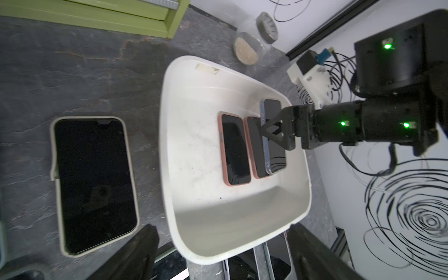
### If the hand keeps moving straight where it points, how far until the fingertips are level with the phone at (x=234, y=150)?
around 23.7 centimetres

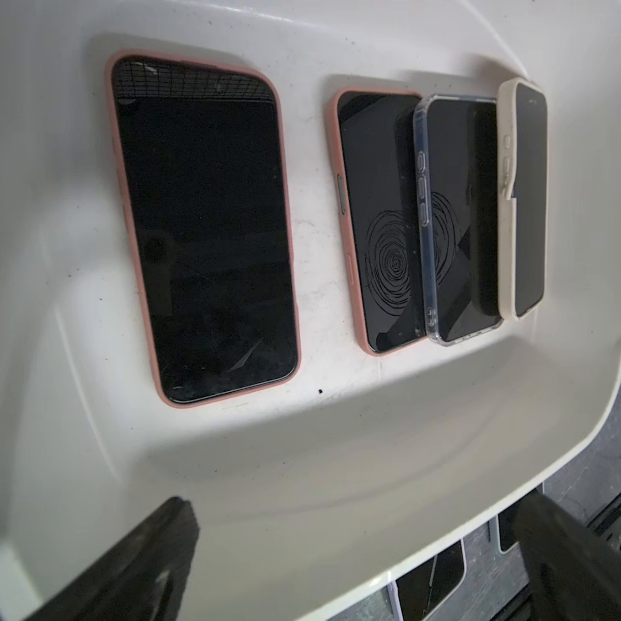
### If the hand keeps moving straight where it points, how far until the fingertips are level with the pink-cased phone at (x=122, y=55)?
around 11.1 centimetres

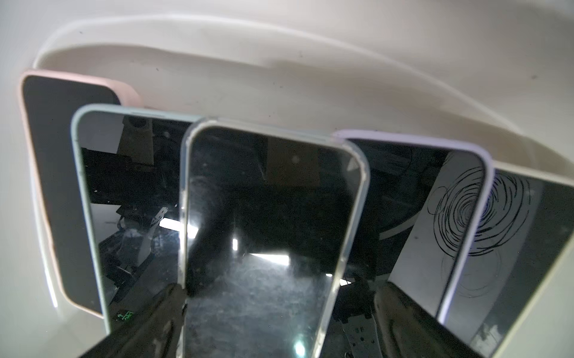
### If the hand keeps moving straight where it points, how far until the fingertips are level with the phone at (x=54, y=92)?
around 4.9 centimetres

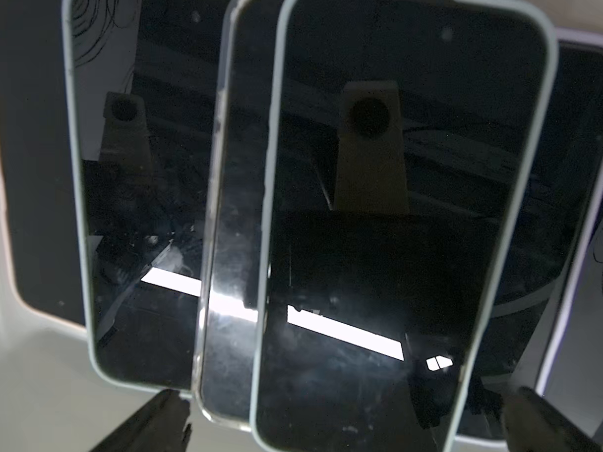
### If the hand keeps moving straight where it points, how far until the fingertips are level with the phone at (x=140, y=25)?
around 6.1 centimetres

